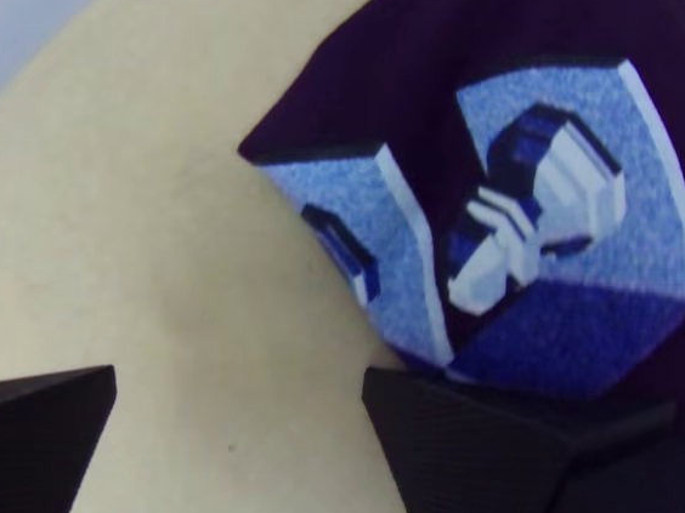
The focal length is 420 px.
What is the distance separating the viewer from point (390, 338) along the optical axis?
11.5 centimetres

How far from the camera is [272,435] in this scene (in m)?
0.119

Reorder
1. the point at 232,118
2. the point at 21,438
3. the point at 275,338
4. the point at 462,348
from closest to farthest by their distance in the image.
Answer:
the point at 21,438 → the point at 462,348 → the point at 275,338 → the point at 232,118

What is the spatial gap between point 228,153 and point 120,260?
0.057 m

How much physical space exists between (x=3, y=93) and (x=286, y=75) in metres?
0.189

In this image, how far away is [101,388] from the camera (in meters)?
0.084

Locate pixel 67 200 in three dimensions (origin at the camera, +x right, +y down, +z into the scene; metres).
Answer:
(-0.117, -0.026, 0.151)

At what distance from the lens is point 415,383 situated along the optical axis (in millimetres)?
88

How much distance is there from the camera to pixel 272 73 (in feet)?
0.492

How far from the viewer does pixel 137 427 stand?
124 millimetres

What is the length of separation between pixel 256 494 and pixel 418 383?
6.9 cm

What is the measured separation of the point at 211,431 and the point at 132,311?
52 millimetres

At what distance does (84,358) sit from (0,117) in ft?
0.545

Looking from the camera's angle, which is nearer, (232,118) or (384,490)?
(384,490)

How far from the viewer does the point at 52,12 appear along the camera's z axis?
9.01 inches

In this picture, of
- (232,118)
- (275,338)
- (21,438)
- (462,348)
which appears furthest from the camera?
(232,118)

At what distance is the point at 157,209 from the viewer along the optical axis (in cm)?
14.3

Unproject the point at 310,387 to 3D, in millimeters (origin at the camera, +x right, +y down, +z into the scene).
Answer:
(-9, 39, 122)

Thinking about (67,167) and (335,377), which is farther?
(67,167)

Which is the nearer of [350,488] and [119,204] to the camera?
[350,488]

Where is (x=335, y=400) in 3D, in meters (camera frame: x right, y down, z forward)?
(-0.001, 0.043, 0.120)

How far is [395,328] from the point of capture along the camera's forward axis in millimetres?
114

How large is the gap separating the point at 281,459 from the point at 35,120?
0.202 metres
